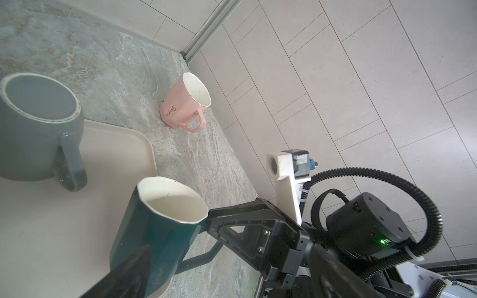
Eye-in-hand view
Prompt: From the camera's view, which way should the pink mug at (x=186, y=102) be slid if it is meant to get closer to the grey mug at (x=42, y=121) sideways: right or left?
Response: left

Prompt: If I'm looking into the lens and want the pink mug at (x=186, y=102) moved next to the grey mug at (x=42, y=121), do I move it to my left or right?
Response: right

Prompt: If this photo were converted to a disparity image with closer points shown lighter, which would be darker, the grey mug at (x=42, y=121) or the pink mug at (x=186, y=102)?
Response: the pink mug

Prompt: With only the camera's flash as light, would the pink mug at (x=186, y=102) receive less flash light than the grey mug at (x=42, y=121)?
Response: yes

